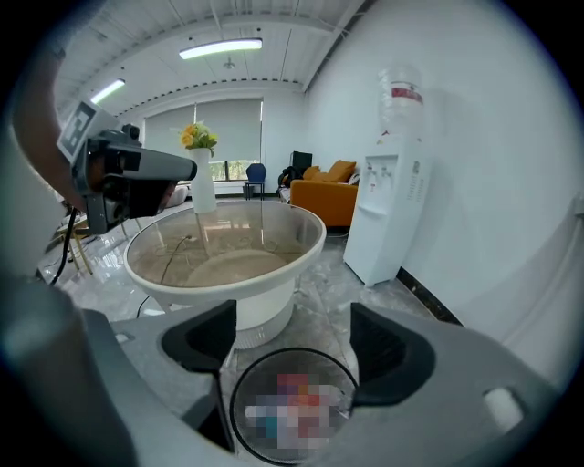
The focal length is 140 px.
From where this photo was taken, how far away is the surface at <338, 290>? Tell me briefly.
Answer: Roughly 0.753 m from the viewpoint.
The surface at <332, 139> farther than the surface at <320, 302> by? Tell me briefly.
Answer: Approximately 1.068 m.
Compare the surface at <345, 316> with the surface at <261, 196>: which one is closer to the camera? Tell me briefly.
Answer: The surface at <345, 316>, it seems.
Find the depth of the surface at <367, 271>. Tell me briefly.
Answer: The depth is 0.764 m.
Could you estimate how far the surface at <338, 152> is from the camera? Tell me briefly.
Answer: That's 1.627 m.
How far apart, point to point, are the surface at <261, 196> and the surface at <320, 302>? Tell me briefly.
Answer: 2.886 m or so.
